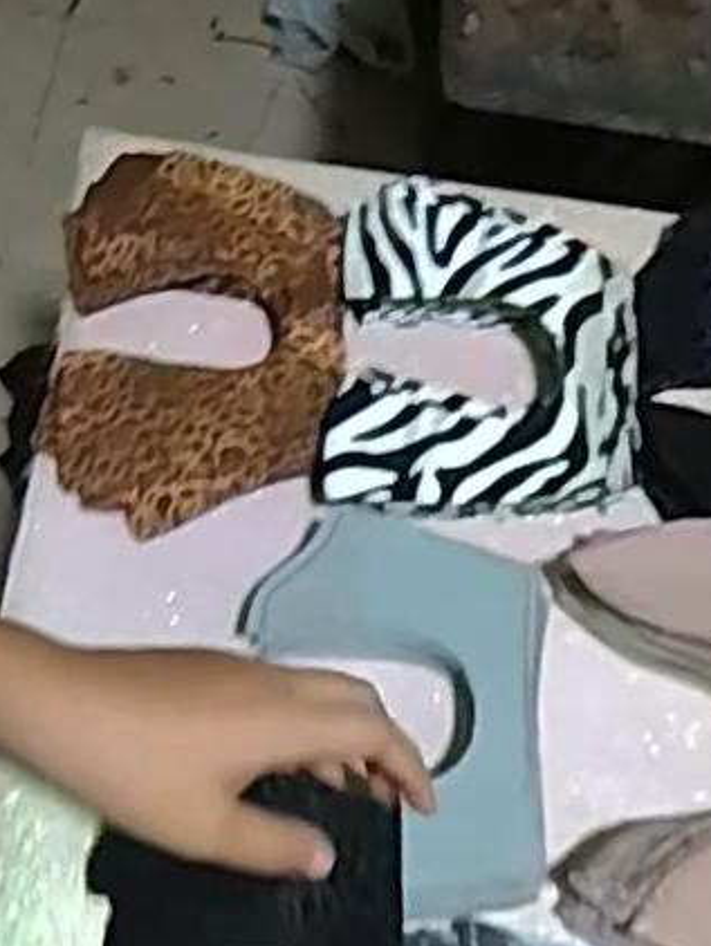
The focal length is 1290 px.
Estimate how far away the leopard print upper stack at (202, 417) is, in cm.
61.4
